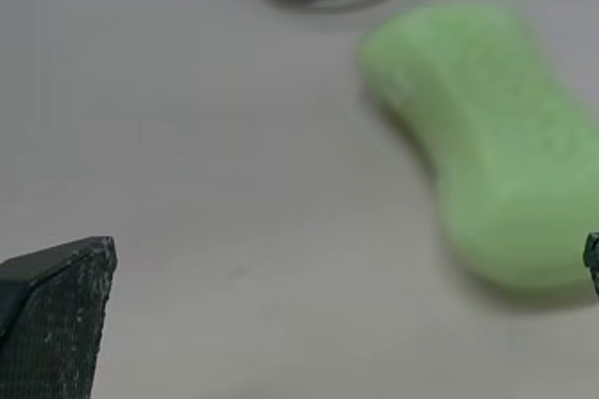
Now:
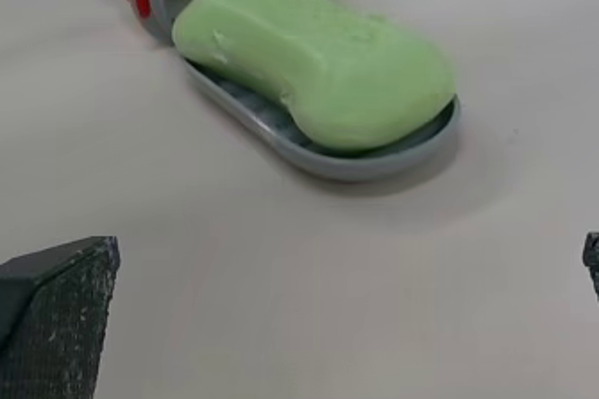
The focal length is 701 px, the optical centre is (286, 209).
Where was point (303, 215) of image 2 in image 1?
[264, 32]
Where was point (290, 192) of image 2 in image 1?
[260, 14]
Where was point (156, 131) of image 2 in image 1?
out of view
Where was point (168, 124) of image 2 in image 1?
out of view
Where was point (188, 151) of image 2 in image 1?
out of view
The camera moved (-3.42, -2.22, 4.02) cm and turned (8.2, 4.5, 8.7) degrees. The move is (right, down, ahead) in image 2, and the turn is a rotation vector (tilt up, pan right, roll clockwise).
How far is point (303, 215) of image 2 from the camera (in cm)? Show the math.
Match in image 1: (264, 32)
Lens distortion: small
Without the rotation = (264, 32) rotated by (-8.2, -4.5, -8.7) degrees = (191, 144)
Shift in x = 191 - 303 = -112 px
Pixels from centre = 191 - 286 = -95 px
Depth = (focal length × move right - pixels from centre × move ahead) / shift = (701 × (-3.42) - (-95) × 4.02) / (-112) = (-2397.42 - (-381.9)) / (-112) = -2015.52 / (-112) = 18.0 cm
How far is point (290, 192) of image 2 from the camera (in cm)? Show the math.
Match in image 1: (260, 14)
Lens distortion: small
Without the rotation = (260, 14) rotated by (-8.2, -4.5, -8.7) degrees = (185, 127)
Shift in x = 185 - 290 = -105 px
Pixels from centre = 185 - 286 = -101 px
Depth = (focal length × move right - pixels from centre × move ahead) / shift = (701 × (-3.42) - (-101) × 4.02) / (-105) = (-2397.42 - (-406.02)) / (-105) = -1991.4 / (-105) = 19.0 cm
